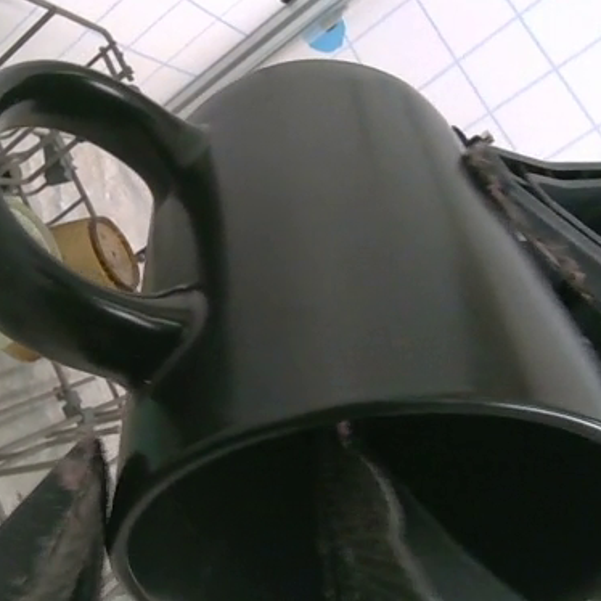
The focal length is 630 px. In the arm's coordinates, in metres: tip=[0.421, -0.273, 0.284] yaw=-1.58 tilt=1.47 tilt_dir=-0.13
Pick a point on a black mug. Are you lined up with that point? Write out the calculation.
Black mug: at (335, 278)
Spot straight below the gripper: (140, 505)
Offset right in the image: about -0.010 m, ignoring height (the point only appears right of the landing spot because of the viewpoint)
Offset up in the image: about 0.012 m
Image right, in the arm's axes = (cos(yaw), sin(yaw)) = (cos(-1.58), sin(-1.58)) = (-0.009, -1.000)
Image up, in the arm's axes = (-sin(yaw), cos(yaw)) = (1.000, -0.009)
Move = offset right * image right + offset up * image up = -0.010 * (-0.009, -1.000) + 0.012 * (1.000, -0.009) = (0.012, 0.010) m
Target = tip + move = (0.421, -0.273) + (0.012, 0.010) = (0.433, -0.263) m
Distance to move = sqrt(0.012^2 + 0.010^2) = 0.016 m
Lined up (within 0.02 m)? 0.016 < 0.02, so yes
